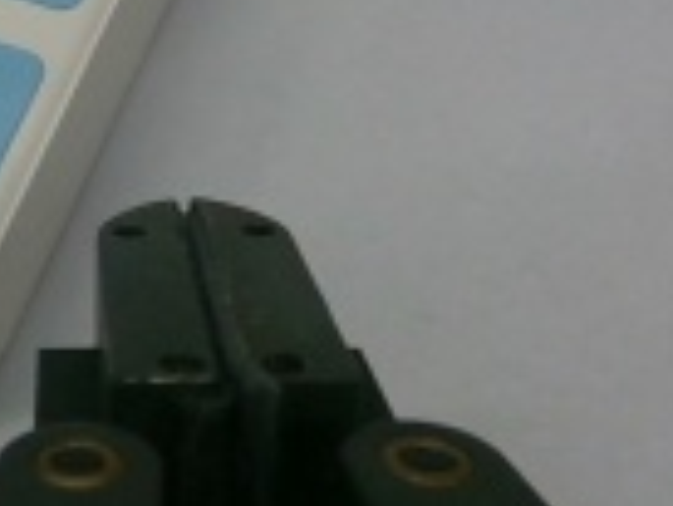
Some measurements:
How far back from the lens is the spot at [375, 184] (cm)? 18.2cm.
How far back from the lens is the spot at [321, 228] (cm)? 17.9cm.
How far back from the lens is the spot at [449, 262] (cm)? 17.9cm.
How far back from the lens is the spot at [493, 346] (cm)? 17.5cm.
How far back from the lens is the spot at [478, 395] (cm)? 17.2cm.
How far back from the lens is the spot at [365, 262] (cm)? 17.7cm.
For this image, determine the depth of the spot at [36, 316]. (in cm) 16.8cm.
So how far is the spot at [375, 184] from the spot at [365, 262] (cm)? 1.4cm.
